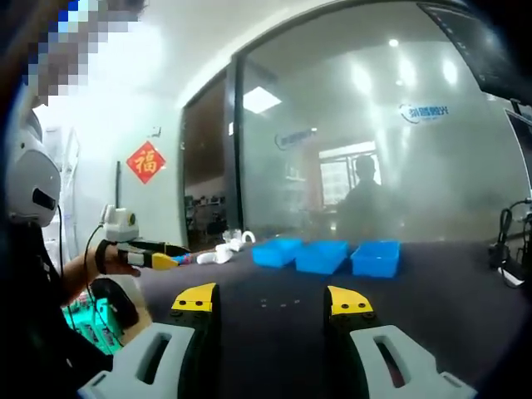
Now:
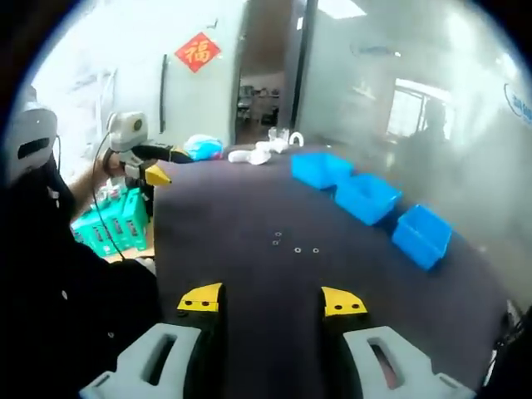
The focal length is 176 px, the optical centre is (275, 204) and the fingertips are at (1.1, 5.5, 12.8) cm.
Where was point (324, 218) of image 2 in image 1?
[294, 281]
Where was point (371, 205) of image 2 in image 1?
[327, 259]
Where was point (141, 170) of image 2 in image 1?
[147, 256]
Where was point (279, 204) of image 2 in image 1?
[255, 283]
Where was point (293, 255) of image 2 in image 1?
[281, 308]
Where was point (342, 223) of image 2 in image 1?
[309, 280]
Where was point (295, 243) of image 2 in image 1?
[279, 301]
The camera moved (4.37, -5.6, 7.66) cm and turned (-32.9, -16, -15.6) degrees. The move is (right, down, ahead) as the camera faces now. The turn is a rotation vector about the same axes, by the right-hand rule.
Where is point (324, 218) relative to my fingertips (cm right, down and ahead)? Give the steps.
Same point in image 1: (294, 281)
Lens distortion: too large to triangulate
Depth by eye ~ 33.5 cm
Right of the camera ~ 9.6 cm
Down from the camera ~ 2.7 cm
Offset = (right, down, depth) - fingertips = (9.6, 2.7, 33.5) - (1.1, 5.5, 12.8) = (8.5, -2.8, 20.7) cm
Between the fingers? no
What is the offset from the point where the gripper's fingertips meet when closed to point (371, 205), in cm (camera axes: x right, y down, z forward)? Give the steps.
Same point in image 1: (327, 259)
Lens distortion: too large to triangulate
Depth by eye ~ 31.4 cm
Right of the camera ~ 19.0 cm
Down from the camera ~ 0.3 cm
Offset = (right, down, depth) - fingertips = (19.0, 0.3, 31.4) - (1.1, 5.5, 12.8) = (17.9, -5.2, 18.6) cm
Between the fingers? no
